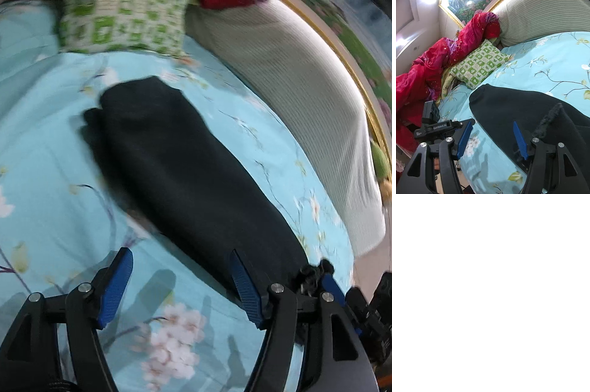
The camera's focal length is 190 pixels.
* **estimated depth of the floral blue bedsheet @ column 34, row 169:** 9.0 centimeters
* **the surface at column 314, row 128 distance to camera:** 49.7 centimeters
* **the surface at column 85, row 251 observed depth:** 9.7 centimeters
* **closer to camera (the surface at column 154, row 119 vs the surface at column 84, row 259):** the surface at column 84, row 259
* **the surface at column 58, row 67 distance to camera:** 11.4 centimeters
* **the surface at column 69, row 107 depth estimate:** 12.3 centimeters
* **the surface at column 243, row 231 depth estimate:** 17.8 centimeters
